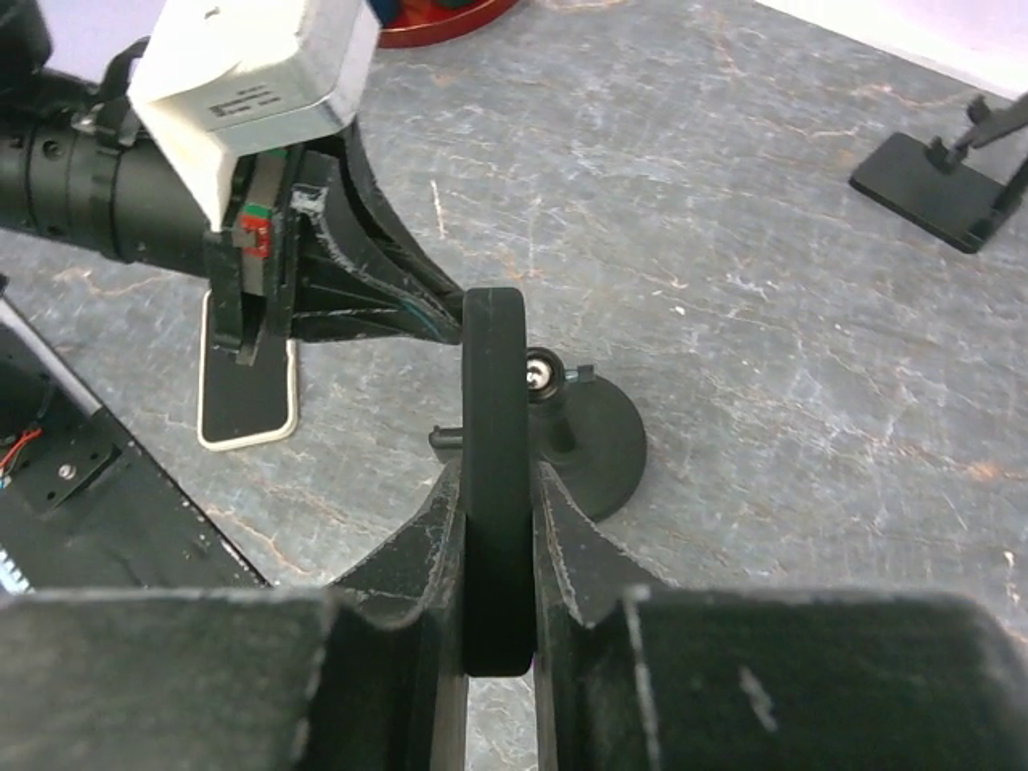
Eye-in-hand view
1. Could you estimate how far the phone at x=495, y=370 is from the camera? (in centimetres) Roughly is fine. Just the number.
12
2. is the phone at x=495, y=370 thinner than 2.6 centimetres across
Yes
